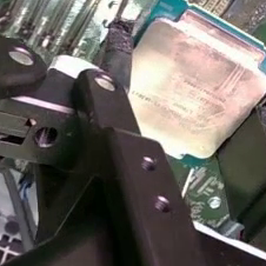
Of pixel x=68, y=31 and pixel x=175, y=148, nearest the camera position is pixel x=175, y=148.
With pixel x=165, y=17 set to zero depth, pixel x=34, y=13 sits at 8.2 centimeters.
The estimated depth of the cpu near x=204, y=80 from the camera is 14.0 centimeters.
From where the picture was taken, pixel x=208, y=37 is about 13.6 centimeters away.
The distance from the camera to pixel x=53, y=147 comes out to 10.7 centimeters.
